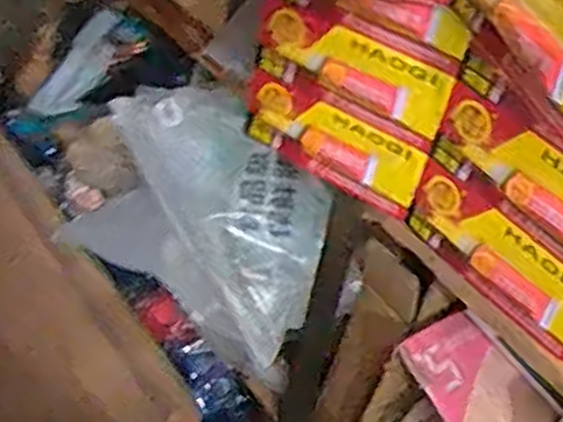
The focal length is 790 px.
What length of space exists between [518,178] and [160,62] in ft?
2.291

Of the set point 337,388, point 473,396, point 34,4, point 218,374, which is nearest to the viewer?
point 473,396

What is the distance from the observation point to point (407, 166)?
0.455 metres

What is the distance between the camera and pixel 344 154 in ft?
1.566

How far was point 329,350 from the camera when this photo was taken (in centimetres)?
64.9

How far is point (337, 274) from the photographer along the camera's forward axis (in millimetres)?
575

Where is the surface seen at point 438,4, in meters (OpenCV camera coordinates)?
(0.074, -0.099, 0.390)

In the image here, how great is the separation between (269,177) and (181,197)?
93 mm

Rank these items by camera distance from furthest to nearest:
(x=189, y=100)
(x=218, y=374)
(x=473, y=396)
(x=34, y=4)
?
(x=34, y=4), (x=218, y=374), (x=189, y=100), (x=473, y=396)

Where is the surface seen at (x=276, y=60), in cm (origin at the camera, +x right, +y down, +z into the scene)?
(-0.3, -8.9, 47.3)

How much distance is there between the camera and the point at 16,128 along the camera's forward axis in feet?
3.986

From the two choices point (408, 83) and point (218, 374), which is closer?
point (408, 83)

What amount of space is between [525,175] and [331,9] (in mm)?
133

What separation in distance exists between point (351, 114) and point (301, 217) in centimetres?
24.0

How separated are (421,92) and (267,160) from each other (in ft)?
0.904

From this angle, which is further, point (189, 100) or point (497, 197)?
point (189, 100)

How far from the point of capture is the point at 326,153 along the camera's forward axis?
1.586ft

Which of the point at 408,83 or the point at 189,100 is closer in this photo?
the point at 408,83

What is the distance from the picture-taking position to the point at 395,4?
396 millimetres

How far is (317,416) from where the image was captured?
67.3 centimetres

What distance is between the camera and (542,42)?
1.015 feet

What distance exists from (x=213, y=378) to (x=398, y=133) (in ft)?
1.754

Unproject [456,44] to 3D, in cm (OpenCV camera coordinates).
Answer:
(8.5, -8.1, 39.9)
